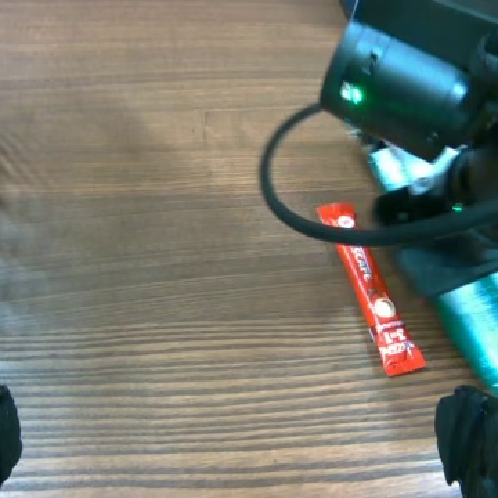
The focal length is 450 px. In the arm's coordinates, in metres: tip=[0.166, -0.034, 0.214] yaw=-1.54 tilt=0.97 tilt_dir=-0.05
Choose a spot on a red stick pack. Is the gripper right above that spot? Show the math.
Red stick pack: pixel (401, 354)
Going straight down, the gripper lands at: (191, 471)
Error right in the picture: about 0.157 m
Error up in the picture: about 0.082 m
Picture right, in the arm's axes = (cos(yaw), sin(yaw)) = (cos(-1.54), sin(-1.54)) = (0.031, -1.000)
Picture up, in the arm's axes = (-sin(yaw), cos(yaw)) = (1.000, 0.031)
Move = error right * picture right + error up * picture up = 0.157 * (0.031, -1.000) + 0.082 * (1.000, 0.031) = (0.087, -0.154) m
Target = tip + move = (0.166, -0.034) + (0.087, -0.154) = (0.253, -0.188) m
Distance to move = sqrt(0.087^2 + (-0.154)^2) = 0.177 m
Lined up (within 0.02 m)? 0.177 >= 0.02, so no
